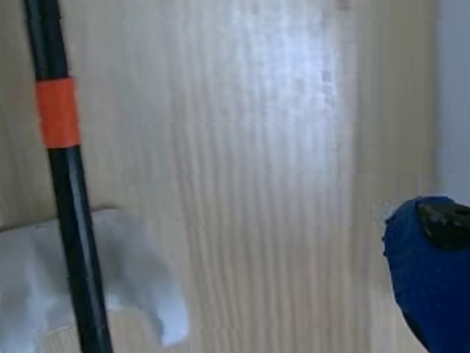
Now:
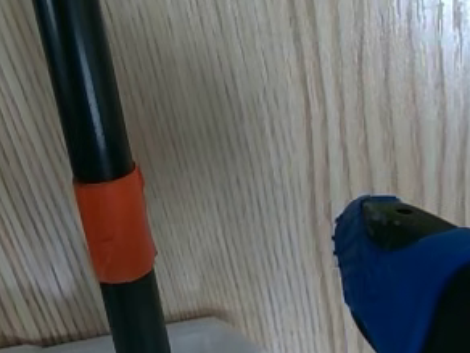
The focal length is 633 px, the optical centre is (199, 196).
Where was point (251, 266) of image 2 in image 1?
[135, 171]
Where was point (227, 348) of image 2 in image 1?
[121, 226]
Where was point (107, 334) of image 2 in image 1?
[33, 221]
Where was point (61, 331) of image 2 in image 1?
[0, 222]
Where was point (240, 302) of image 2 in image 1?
[128, 198]
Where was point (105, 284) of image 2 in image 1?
[51, 152]
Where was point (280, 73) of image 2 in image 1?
[153, 36]
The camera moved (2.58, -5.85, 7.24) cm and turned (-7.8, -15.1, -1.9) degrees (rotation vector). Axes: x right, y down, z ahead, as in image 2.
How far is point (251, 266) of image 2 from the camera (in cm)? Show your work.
Same point in image 1: (135, 171)
Lens distortion: small
Without the rotation = (135, 171) rotated by (7.8, 15.1, 1.9) degrees = (306, 83)
Disparity in y = 83 - 266 = -183 px
Pixels from centre = 83 - 196 = -113 px
Depth = (focal length * move down - pixels from centre * move ahead) / disparity = (633 * (-5.85) - (-113) * 7.24) / (-183) = (-3703.05 - (-818.12)) / (-183) = -2884.93 / (-183) = 15.8 cm
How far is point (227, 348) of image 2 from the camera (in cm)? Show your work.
Same point in image 1: (121, 226)
Lens distortion: small
Without the rotation = (121, 226) rotated by (7.8, 15.1, 1.9) degrees = (290, 139)
Disparity in y = 139 - 348 = -209 px
Pixels from centre = 139 - 196 = -57 px
Depth = (focal length * move down - pixels from centre * move ahead) / disparity = (633 * (-5.85) - (-57) * 7.24) / (-209) = (-3703.05 - (-412.68)) / (-209) = -3290.37 / (-209) = 15.7 cm
